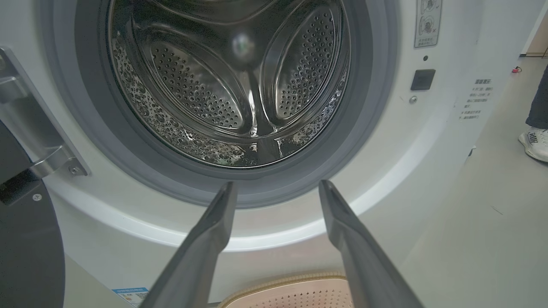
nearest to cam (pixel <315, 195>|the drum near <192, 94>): Pixel <315, 195>.
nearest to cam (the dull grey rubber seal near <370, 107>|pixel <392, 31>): Pixel <392, 31>.
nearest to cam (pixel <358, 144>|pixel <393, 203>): Pixel <358, 144>.
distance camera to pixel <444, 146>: 9.4 in.
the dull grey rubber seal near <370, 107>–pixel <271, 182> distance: 6.0 in.
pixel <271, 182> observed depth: 11.2 in.
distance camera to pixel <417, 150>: 9.7 in.
